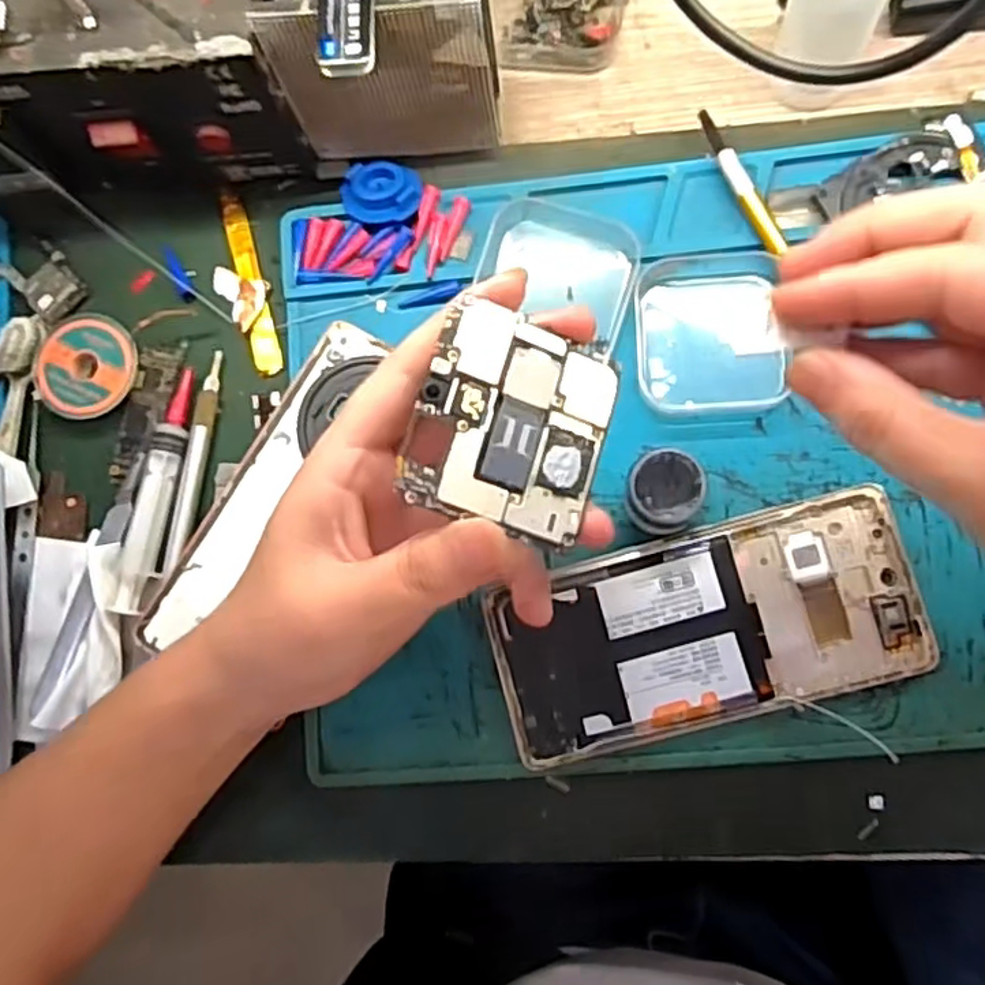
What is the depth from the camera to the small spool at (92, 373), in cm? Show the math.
Opposite edges: (31, 366), (138, 366)
True size across the view ≈ 4.7 cm
Size in pixels = 138 - 31 = 107 px
Focal length ≈ 800 px
Depth = focal length · true size / size in pixels = 800 · 4.7 / 107 = 35.1 cm
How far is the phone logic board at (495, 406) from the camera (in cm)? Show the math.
Opposite edges: (516, 311), (449, 515)
True size across the view ≈ 6.5 cm
Size in pixels = √((516 - 449)² + (515 - 311)²) = 215 px
Depth = focal length · true size / size in pixels = 800 · 6.5 / 215 = 24.2 cm
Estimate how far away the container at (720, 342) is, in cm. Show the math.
Opposite edges: (711, 254), (711, 414)
True size across the view ≈ 6.6 cm
Size in pixels = 414 - 254 = 160 px
Depth = focal length · true size / size in pixels = 800 · 6.6 / 160 = 33.0 cm
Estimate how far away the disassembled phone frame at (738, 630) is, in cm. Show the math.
Opposite edges: (500, 682), (912, 575)
True size across the view ≈ 16.8 cm
Size in pixels = √((912 - 500)² + (682 - 575)²) = 426 px
Depth = focal length · true size / size in pixels = 800 · 16.8 / 426 = 31.5 cm
